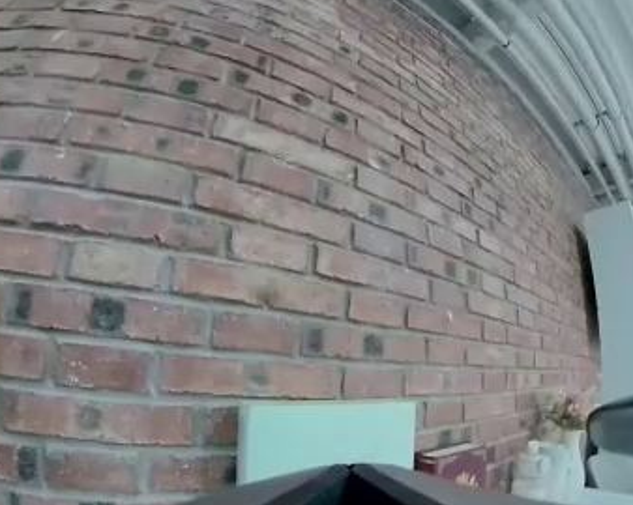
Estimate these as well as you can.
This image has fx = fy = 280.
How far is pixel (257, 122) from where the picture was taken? ~445 millimeters
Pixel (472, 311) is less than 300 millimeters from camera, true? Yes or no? No
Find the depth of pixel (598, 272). ~977 millimeters
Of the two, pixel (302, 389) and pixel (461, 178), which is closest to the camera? Pixel (302, 389)
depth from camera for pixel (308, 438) ~262 millimeters
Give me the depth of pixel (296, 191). ~437 millimeters
